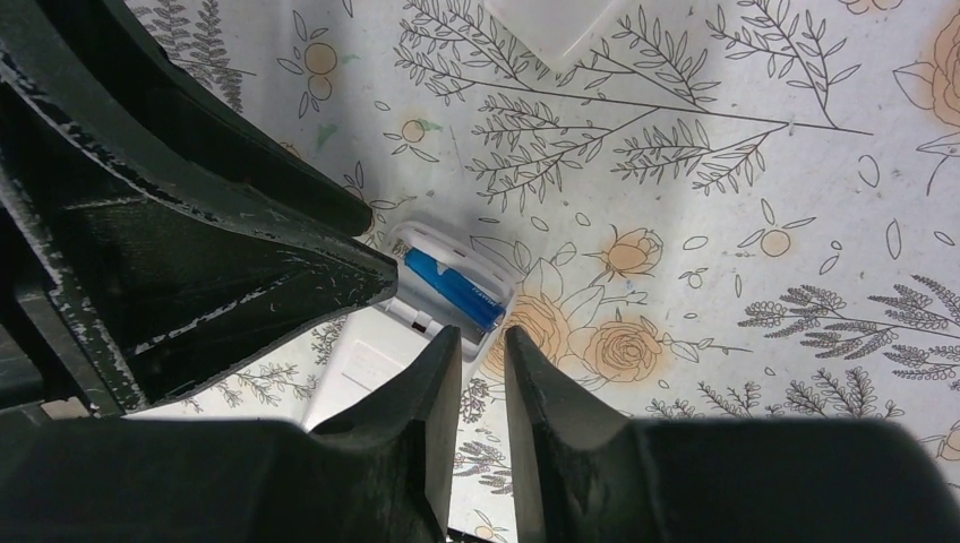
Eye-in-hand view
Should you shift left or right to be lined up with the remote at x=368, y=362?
left
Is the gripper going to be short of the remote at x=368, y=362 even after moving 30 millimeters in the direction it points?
No.
